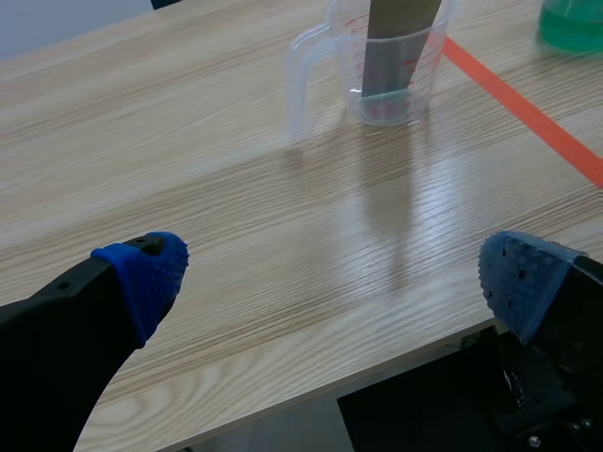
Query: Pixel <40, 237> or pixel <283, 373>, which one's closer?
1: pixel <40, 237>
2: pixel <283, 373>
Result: 2
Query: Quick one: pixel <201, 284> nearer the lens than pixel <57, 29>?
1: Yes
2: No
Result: 1
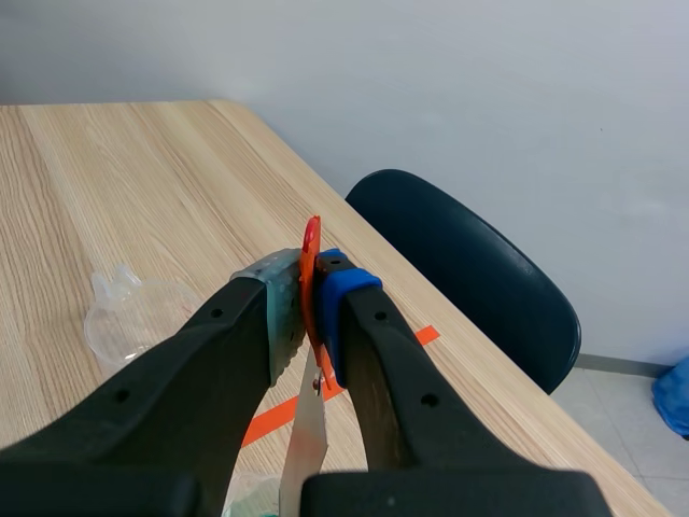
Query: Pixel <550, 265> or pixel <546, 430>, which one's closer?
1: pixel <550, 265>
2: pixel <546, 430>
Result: 2
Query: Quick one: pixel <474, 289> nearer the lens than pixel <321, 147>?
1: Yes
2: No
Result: 1
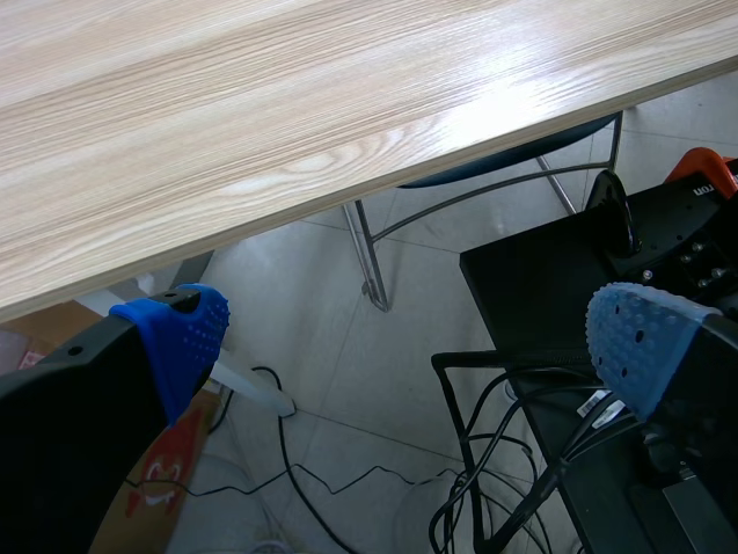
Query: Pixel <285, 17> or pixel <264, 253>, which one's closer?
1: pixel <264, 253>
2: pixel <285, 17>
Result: 2
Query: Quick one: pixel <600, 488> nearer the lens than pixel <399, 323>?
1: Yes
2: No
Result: 1
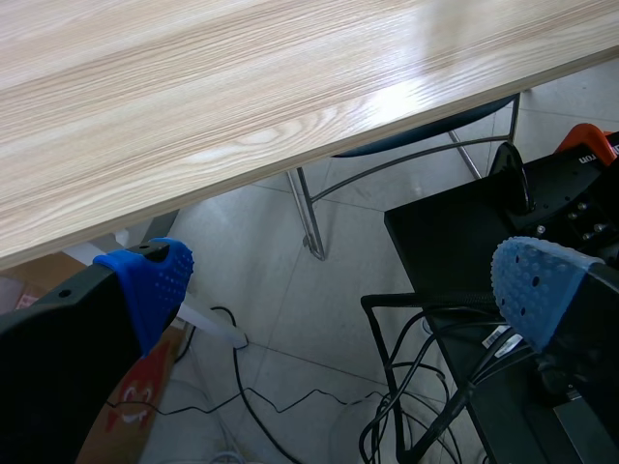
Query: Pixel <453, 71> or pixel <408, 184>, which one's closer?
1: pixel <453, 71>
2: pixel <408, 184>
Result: 1
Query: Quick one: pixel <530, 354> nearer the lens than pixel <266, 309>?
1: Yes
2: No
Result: 1
